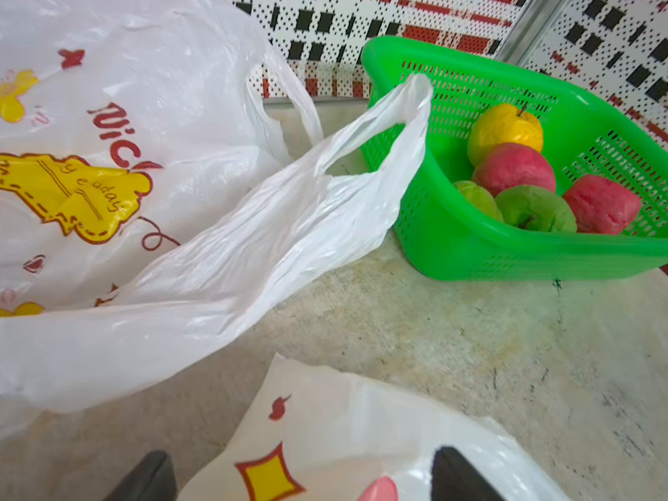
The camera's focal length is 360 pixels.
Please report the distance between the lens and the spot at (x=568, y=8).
0.599 m
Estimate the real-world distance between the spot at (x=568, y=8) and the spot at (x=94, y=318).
0.744 m
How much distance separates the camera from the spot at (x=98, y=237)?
0.205 m
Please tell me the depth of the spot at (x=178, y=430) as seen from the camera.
0.191 m
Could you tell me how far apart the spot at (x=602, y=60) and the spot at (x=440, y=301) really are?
0.494 m
